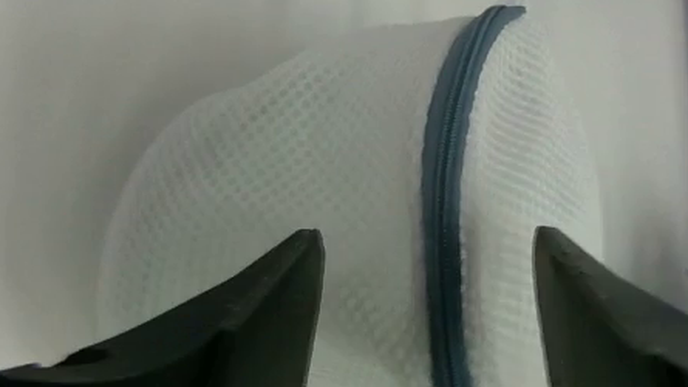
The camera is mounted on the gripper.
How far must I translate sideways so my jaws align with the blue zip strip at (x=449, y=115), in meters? Seen from the wrist camera, the blue zip strip at (x=449, y=115) is offset from the fingertips by 0.006 meters right.
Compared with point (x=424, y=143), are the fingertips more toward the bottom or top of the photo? The fingertips are nearer the bottom of the photo than point (x=424, y=143).
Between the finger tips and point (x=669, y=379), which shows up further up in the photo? The finger tips are further up in the photo.
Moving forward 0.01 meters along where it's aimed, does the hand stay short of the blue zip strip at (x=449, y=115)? yes
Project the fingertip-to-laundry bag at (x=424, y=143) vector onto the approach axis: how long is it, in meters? The gripper's remaining advance to be level with the laundry bag at (x=424, y=143) is 0.016 meters.
